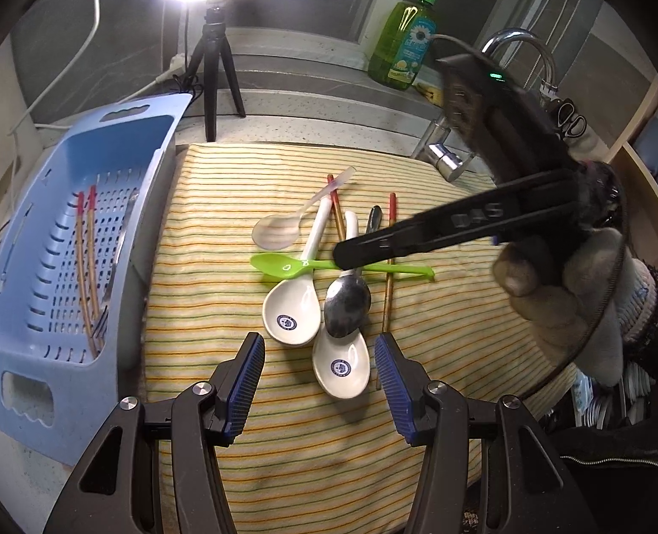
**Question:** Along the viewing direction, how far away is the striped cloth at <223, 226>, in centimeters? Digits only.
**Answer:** 21.7

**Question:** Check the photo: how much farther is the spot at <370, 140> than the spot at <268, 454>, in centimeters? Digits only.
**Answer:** 30.9

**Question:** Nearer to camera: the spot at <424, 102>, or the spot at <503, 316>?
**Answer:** spot at <503, 316>

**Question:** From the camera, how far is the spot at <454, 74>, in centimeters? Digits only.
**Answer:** 10.4

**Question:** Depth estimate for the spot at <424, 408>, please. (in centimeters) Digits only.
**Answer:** 7.0

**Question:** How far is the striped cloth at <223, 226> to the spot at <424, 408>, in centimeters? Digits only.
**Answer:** 20.8

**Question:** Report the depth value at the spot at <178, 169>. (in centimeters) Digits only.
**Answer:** 23.4

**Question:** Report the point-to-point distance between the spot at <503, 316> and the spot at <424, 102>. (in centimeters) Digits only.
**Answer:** 46.4

